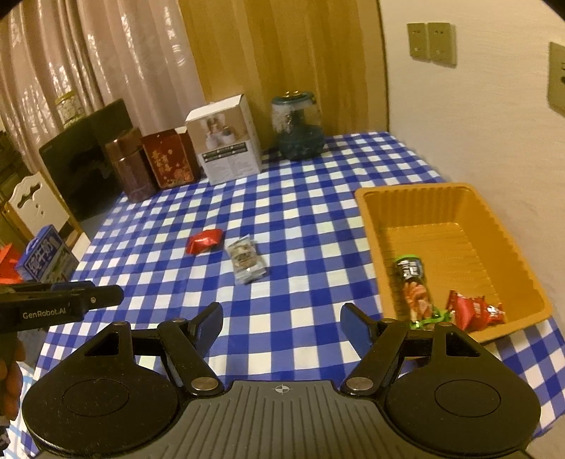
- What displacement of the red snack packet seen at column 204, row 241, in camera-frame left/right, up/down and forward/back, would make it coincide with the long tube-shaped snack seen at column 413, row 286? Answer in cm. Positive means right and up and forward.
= (+29.1, -5.5, -16.6)
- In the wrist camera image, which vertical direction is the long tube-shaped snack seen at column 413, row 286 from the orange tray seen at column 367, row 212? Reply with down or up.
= down
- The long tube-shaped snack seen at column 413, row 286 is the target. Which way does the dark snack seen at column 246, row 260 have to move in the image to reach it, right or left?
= right
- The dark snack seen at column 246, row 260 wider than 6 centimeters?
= No
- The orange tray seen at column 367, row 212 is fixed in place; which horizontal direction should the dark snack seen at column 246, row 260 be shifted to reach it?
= right
